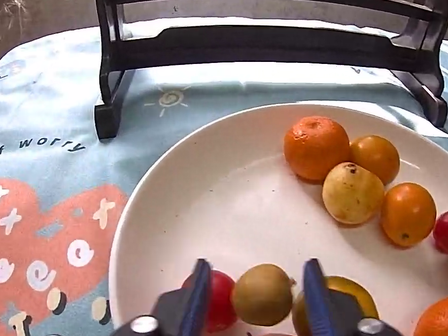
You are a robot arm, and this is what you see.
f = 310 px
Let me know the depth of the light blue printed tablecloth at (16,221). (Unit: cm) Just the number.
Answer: 16.7
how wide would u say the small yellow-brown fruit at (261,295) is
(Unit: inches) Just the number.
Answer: 0.9
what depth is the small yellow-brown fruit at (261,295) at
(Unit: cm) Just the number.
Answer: 10.8
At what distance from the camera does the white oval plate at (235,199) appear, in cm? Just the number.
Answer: 20.3
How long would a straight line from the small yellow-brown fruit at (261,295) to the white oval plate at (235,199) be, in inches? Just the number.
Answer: 4.0
